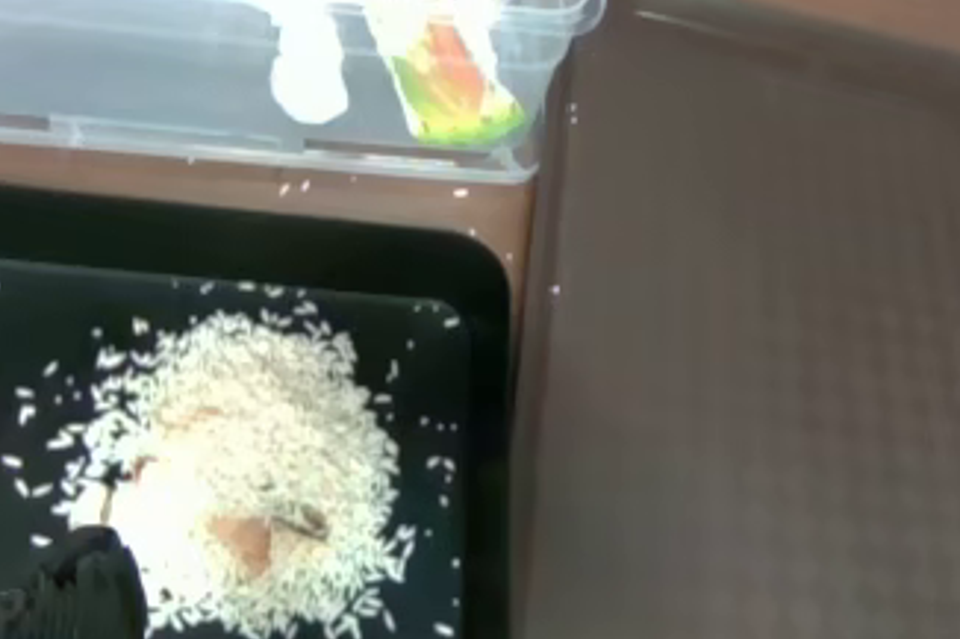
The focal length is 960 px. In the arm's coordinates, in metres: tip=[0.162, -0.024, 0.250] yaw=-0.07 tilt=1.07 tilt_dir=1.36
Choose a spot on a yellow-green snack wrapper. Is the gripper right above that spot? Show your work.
Yellow-green snack wrapper: pixel (440, 54)
Where the gripper would land: below the picture
Error right in the picture ≈ 0.000 m
Error up in the picture ≈ 0.250 m
Picture right, in the arm's axes = (cos(yaw), sin(yaw)) = (cos(-0.07), sin(-0.07)) = (0.998, -0.070)
Picture up, in the arm's axes = (-sin(yaw), cos(yaw)) = (0.070, 0.998)
Move = error right × picture right + error up × picture up = 0.000 × (0.998, -0.070) + 0.250 × (0.070, 0.998) = (0.018, 0.249) m
New position = tip + move = (0.162, -0.024) + (0.018, 0.249) = (0.180, 0.225) m
Distance to move = √(0.018² + 0.249²) = 0.250 m
Lined up (within 0.02 m)? 0.250 ≥ 0.02, so no
